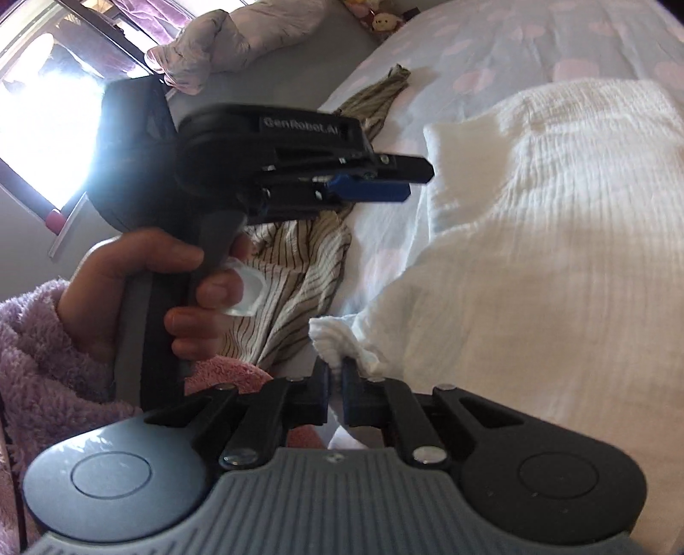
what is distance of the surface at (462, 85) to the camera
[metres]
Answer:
0.348 m
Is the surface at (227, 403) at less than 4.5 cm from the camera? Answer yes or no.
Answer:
No
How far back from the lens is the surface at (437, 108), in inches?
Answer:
14.0 in
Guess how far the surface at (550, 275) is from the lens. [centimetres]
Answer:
16.3 cm
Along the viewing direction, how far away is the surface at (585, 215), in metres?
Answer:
0.160 m
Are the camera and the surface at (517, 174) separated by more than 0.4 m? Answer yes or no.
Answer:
No
